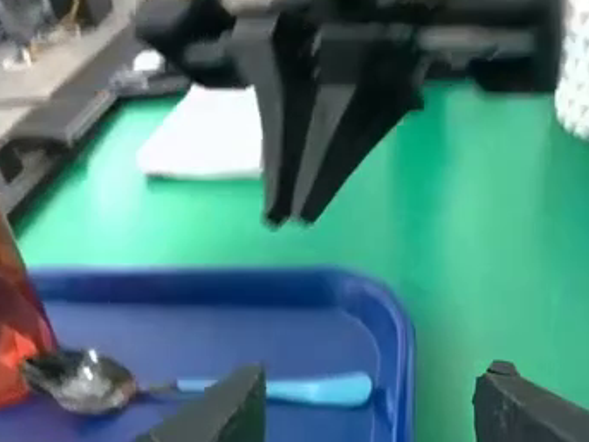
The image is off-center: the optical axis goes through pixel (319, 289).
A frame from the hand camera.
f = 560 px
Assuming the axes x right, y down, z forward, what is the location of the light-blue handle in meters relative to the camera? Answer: (0.014, 0.059, 0.330)
